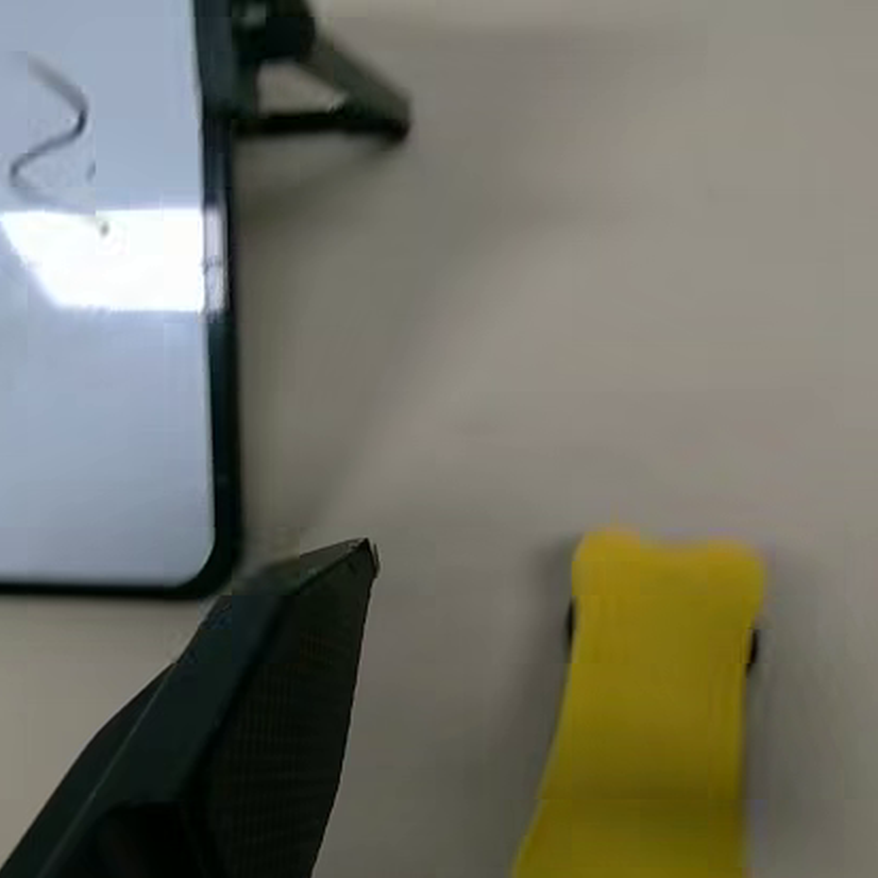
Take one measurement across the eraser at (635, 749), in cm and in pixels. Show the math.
Actual span ≈ 3.5 cm
Edge pixels: (554, 742), (744, 760)
Apparent span = sqrt((744 - 554)^2 + (760 - 742)^2) = 191 px
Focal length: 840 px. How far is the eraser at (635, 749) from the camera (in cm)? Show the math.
Depth = focal length * actual span / apparent span = 840 * 3.5 / 191 = 15.4 cm
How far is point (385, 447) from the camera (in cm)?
18.9
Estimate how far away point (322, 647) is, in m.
0.083
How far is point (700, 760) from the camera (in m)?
0.152
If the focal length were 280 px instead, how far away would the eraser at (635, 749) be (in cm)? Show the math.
Depth = focal length * actual span / apparent span = 280 * 3.5 / 191 = 5.1 cm
